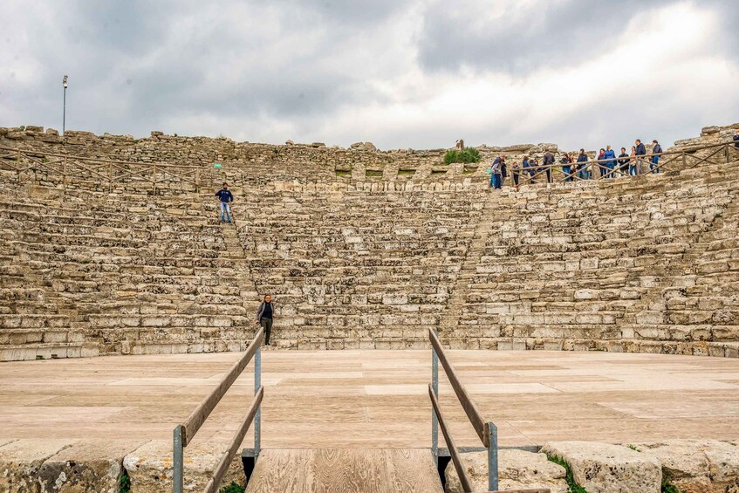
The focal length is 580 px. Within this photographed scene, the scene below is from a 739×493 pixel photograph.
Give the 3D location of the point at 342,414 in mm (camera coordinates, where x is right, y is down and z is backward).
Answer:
(-222, 1384, -4766)

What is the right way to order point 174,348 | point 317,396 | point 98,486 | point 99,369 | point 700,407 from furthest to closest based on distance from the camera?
point 174,348 → point 99,369 → point 317,396 → point 700,407 → point 98,486

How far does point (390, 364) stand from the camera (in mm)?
8820

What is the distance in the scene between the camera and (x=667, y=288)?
11062mm

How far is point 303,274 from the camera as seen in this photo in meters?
13.7

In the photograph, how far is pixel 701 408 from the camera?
477 cm

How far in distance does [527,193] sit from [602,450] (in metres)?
15.6

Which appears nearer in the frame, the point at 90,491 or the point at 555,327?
the point at 90,491

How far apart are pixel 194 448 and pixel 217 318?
28.3 feet

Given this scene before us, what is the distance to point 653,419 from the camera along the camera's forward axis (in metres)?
4.37

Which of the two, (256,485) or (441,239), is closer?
(256,485)

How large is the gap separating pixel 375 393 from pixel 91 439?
288 centimetres

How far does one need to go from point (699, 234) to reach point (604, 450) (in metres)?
10.8

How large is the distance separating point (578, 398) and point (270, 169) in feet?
83.0

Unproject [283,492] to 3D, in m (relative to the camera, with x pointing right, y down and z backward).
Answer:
(-0.45, 1.30, -3.06)

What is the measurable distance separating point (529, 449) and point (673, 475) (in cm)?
78

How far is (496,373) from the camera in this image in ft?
24.7

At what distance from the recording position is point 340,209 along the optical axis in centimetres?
1762

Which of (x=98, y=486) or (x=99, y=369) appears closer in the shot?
(x=98, y=486)

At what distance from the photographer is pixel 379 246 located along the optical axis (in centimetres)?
1501

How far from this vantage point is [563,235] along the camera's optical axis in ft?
47.1

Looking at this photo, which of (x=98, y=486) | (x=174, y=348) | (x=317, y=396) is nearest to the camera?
(x=98, y=486)

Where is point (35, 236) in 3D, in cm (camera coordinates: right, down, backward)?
(-729, -21, -1266)
